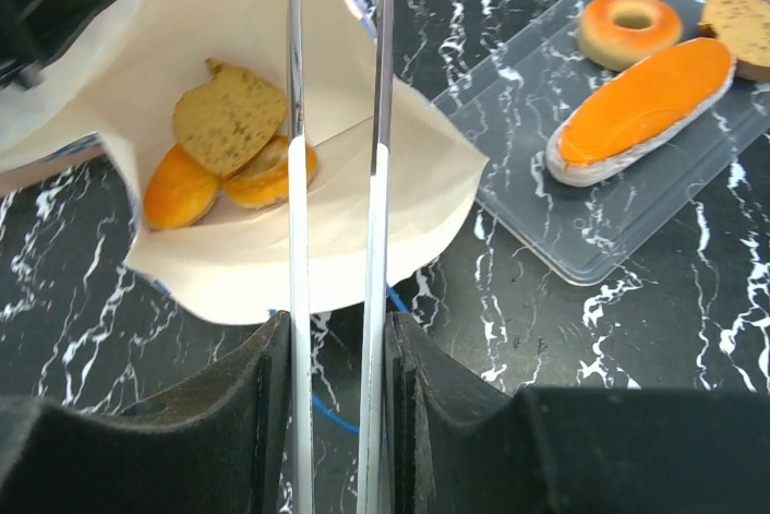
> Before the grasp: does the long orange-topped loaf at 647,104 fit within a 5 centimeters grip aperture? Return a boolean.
false
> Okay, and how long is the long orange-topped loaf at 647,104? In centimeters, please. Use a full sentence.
A ruler laid along the long orange-topped loaf at 647,104 would read about 20.4 centimeters.
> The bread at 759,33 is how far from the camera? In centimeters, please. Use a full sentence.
By my estimate, the bread at 759,33 is 45.2 centimeters from the camera.
